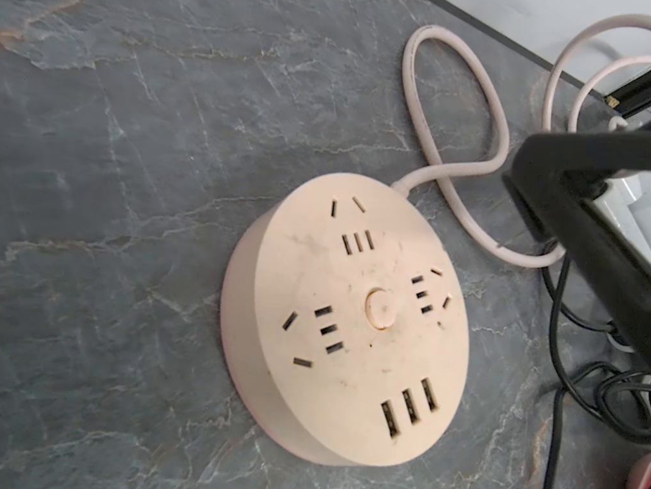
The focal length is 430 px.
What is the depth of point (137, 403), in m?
0.14
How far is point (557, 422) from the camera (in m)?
0.25
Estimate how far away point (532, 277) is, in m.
0.31
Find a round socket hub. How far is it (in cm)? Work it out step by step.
Location: (347, 331)
Edge pixels: (345, 173), (345, 465)
Size in pixels = 465 - 173 = 292 px
Physical size ≈ 10.3 cm
Distance from the camera = focal length * physical size / size in pixels = 430 * 10.3 / 292 = 15.2 cm
